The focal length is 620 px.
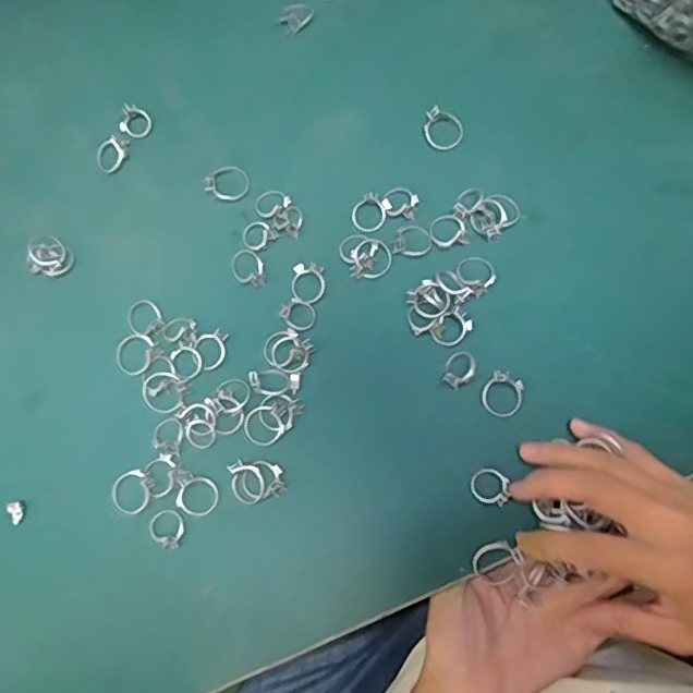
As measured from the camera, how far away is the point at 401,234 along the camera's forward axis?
1.239 feet

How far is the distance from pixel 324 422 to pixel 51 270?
0.614 ft

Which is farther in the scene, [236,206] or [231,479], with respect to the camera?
[236,206]

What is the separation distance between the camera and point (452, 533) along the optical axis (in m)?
0.33

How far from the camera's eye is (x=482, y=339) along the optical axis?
14.07 inches

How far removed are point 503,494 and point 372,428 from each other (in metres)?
0.08

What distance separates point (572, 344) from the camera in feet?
1.18

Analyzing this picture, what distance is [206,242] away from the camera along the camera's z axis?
0.38 metres

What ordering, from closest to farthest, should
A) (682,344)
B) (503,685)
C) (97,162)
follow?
(503,685) → (682,344) → (97,162)

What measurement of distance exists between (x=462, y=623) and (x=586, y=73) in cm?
34.8

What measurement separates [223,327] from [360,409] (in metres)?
0.09

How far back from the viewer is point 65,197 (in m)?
0.39

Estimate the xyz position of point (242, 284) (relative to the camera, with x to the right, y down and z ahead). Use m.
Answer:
(-0.062, -0.037, 0.371)

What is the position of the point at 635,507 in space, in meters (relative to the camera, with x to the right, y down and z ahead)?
(0.139, 0.077, 0.300)

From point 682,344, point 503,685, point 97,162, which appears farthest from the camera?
point 97,162

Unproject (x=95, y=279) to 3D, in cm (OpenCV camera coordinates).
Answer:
(-15.1, -4.0, 37.7)

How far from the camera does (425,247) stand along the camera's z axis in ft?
1.23

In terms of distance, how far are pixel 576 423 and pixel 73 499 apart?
0.28 metres

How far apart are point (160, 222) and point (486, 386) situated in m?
0.22

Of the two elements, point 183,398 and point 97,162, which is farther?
point 97,162

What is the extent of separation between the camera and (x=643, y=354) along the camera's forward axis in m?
0.36

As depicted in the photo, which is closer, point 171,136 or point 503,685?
point 503,685

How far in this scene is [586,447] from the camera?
328 millimetres
